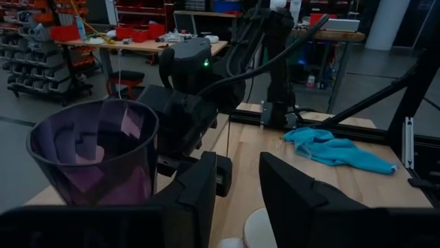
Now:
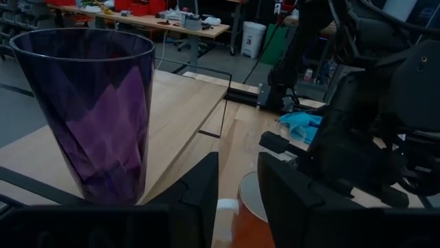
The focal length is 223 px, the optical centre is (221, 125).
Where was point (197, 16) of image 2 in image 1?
[196, 36]
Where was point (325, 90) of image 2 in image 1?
[330, 94]
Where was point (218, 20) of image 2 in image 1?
[216, 37]
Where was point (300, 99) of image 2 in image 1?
[302, 113]
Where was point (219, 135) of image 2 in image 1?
hidden
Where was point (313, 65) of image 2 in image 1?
[315, 70]
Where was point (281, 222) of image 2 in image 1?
on the gripper
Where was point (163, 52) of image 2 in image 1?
hidden
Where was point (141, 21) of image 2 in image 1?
[143, 47]
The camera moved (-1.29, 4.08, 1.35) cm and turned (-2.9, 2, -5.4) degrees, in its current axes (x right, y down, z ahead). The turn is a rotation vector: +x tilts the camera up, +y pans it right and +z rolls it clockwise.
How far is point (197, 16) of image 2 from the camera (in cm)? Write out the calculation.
In image 1: (196, 36)
Lens distortion: small
Without the rotation = (196, 36) rotated by (2.9, -2, 5.4) degrees = (197, 20)
Parallax in y = 20 - 16 = 4 px, too small to triangulate
Estimated depth ≈ 230.5 cm
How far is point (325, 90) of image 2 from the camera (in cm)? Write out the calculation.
In image 1: (330, 94)
Lens distortion: small
Without the rotation = (330, 94) rotated by (2.9, -2, 5.4) degrees = (324, 93)
Parallax in y = 93 - 90 = 3 px, too small to triangulate
Estimated depth ≈ 301.1 cm
